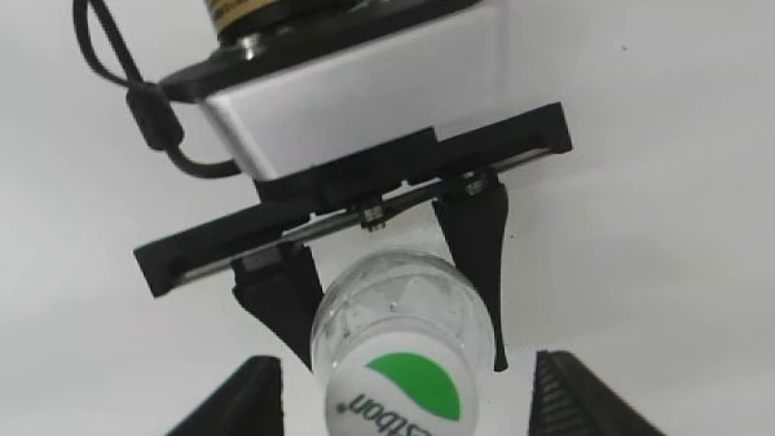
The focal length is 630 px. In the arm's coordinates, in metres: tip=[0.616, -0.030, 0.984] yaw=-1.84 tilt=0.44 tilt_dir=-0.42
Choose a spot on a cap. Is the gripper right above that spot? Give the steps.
Cap: at (401, 415)
Where the gripper would land: (407, 392)
Gap right in the picture ~ -0.001 m
Gap up in the picture ~ -0.005 m
Picture right, in the arm's axes = (cos(yaw), sin(yaw)) = (cos(-1.84), sin(-1.84)) = (-0.266, -0.964)
Picture up, in the arm's axes = (-sin(yaw), cos(yaw)) = (0.964, -0.266)
Move = gap right * picture right + gap up * picture up = -0.001 * (-0.266, -0.964) + (-0.005) * (0.964, -0.266) = (-0.005, 0.002) m
Target = tip + move = (0.616, -0.030) + (-0.005, 0.002) = (0.611, -0.028) m
Distance to move = sqrt((-0.005)**2 + 0.002**2) = 0.005 m
Lined up (within 0.02 m)? 0.005 < 0.02, so yes
